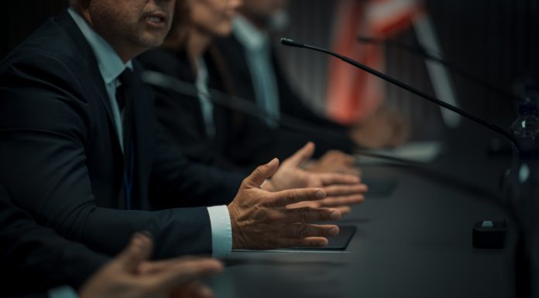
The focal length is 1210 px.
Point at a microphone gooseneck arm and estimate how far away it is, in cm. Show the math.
Pixel: (404, 87)
Edge pixels: (283, 38), (516, 142)
Apparent span = √((516 - 283)² + (142 - 38)²) = 255 px
Physical span ≈ 41.9 cm
Distance = focal length × physical span / apparent span = 1210 × 41.9 / 255 = 198.8 cm
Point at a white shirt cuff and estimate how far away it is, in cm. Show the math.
Pixel: (220, 231)
Edge pixels: (218, 206), (222, 256)
Apparent span = √((222 - 218)² + (256 - 206)²) = 50 px
Physical span ≈ 8.1 cm
Distance = focal length × physical span / apparent span = 1210 × 8.1 / 50 = 196.0 cm
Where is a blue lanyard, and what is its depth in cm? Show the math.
Pixel: (130, 179)
Edge pixels: (126, 209), (132, 143)
Apparent span = √((132 - 126)² + (209 - 143)²) = 66 px
Physical span ≈ 12.1 cm
Distance = focal length × physical span / apparent span = 1210 × 12.1 / 66 = 221.8 cm
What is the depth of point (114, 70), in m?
2.179
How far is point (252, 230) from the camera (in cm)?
195.0
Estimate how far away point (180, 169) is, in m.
2.486
